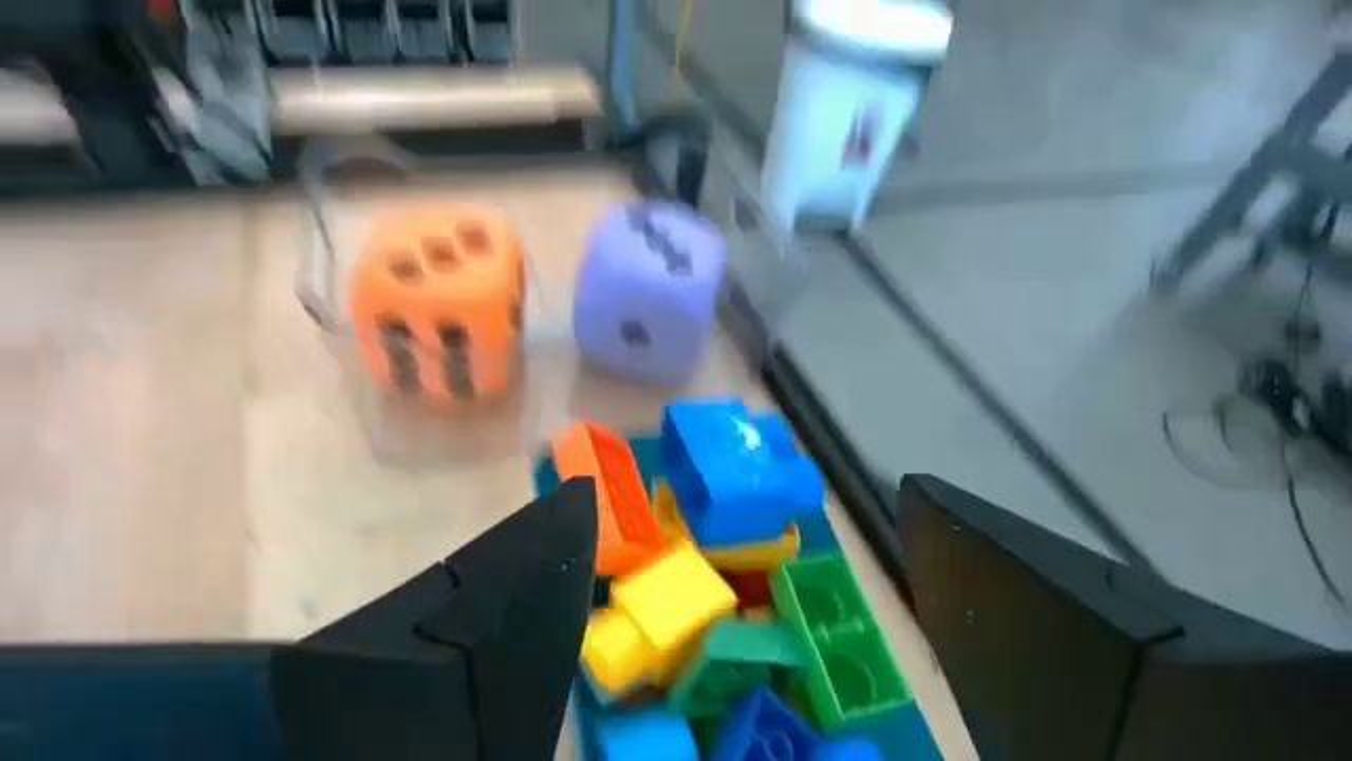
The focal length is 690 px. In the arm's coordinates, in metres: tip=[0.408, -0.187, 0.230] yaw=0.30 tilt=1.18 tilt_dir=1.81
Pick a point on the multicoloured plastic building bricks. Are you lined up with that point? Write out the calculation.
Multicoloured plastic building bricks: at (727, 476)
Where the gripper would land if lowered straight down: below the image
Gap right in the image ≈ 0.028 m
Gap up in the image ≈ 0.111 m
Image right, in the arm's axes = (cos(yaw), sin(yaw)) = (cos(0.30), sin(0.30)) = (0.955, 0.296)
Image up, in the arm's axes = (-sin(yaw), cos(yaw)) = (-0.296, 0.955)
Move = gap right × image right + gap up × image up = 0.028 × (0.955, 0.296) + 0.111 × (-0.296, 0.955) = (-0.006, 0.114) m
New position = tip + move = (0.408, -0.187) + (-0.006, 0.114) = (0.402, -0.073) m
Length of the move = √((-0.006)² + 0.114²) = 0.114 m
Lined up (within 0.02 m)? 0.114 ≥ 0.02, so no
